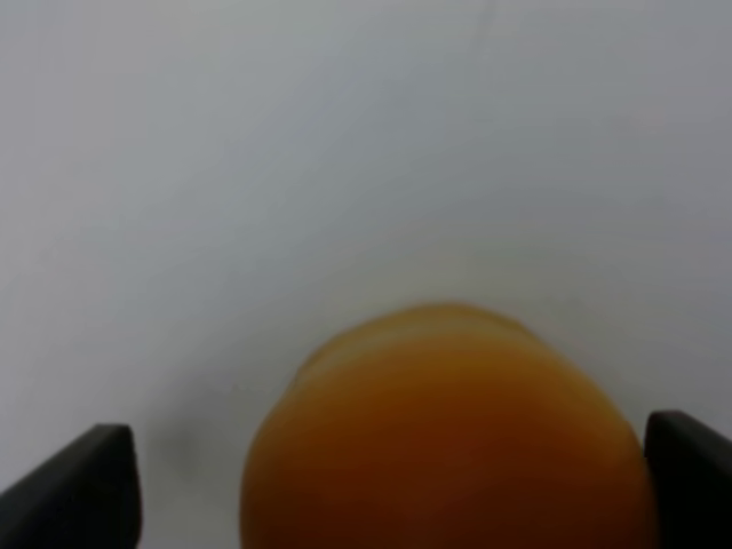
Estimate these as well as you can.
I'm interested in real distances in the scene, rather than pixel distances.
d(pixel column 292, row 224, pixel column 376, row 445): 2 inches
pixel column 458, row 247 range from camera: 5 inches
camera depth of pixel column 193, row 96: 5 inches
